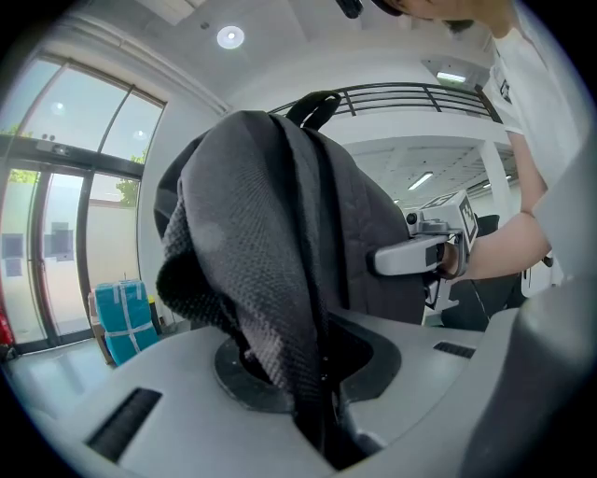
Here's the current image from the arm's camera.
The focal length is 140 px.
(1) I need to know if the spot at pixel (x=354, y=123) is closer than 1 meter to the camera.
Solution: No.
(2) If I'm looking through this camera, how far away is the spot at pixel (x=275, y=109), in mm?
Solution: I'd estimate 2140 millimeters.
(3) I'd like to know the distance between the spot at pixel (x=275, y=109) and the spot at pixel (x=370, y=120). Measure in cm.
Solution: 178.4 centimeters
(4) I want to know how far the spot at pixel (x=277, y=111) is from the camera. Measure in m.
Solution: 2.158 meters, roughly.
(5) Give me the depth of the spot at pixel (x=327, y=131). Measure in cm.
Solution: The spot at pixel (x=327, y=131) sits about 165.8 centimeters away.
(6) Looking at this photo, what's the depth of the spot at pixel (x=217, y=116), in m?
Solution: The camera is 2.727 meters from the spot at pixel (x=217, y=116).
